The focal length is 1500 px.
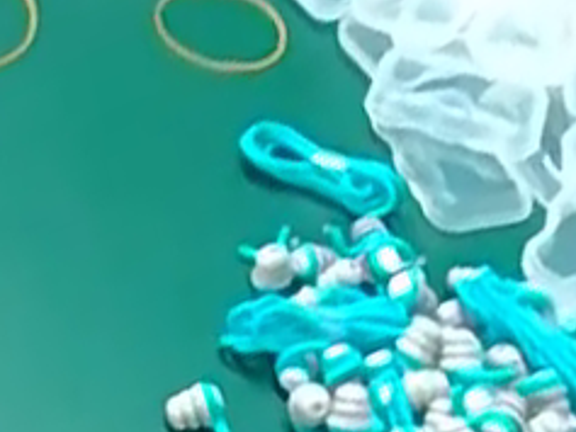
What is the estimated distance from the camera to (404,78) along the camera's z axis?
49.5cm

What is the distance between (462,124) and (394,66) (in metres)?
0.03

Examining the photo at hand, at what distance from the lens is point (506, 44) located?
0.50m

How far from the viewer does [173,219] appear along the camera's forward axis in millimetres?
437

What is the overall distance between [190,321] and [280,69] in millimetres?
118

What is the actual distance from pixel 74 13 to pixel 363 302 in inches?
5.86

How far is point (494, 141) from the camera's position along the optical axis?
46.9 centimetres

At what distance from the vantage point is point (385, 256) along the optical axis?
16.80 inches

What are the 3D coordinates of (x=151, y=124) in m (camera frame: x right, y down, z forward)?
(-0.042, -0.028, 0.460)

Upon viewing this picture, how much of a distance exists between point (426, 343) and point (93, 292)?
3.59 inches

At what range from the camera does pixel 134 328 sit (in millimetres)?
405

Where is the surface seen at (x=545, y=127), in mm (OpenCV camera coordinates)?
(81, -28, 487)

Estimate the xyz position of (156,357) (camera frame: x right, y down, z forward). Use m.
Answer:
(-0.035, 0.038, 0.400)

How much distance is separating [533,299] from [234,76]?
0.426 ft

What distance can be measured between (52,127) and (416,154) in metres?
0.12

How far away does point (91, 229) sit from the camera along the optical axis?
0.43m

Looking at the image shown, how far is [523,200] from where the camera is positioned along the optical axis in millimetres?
471

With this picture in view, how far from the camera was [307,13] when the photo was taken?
512 mm
